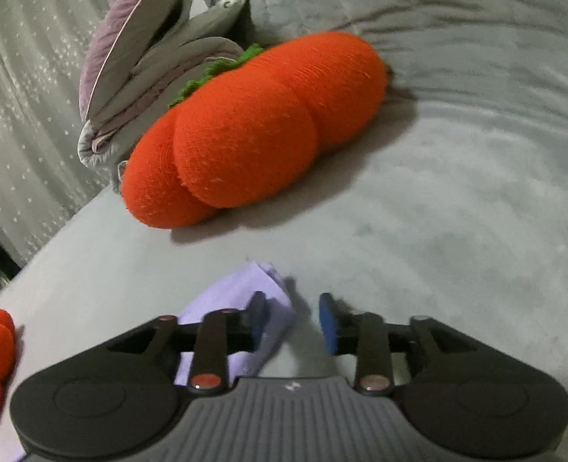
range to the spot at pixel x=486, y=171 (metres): 0.164
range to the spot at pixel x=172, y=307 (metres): 0.234
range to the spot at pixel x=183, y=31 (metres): 0.563
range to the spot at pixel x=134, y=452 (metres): 0.032
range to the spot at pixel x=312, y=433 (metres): 0.041
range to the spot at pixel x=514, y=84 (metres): 0.166
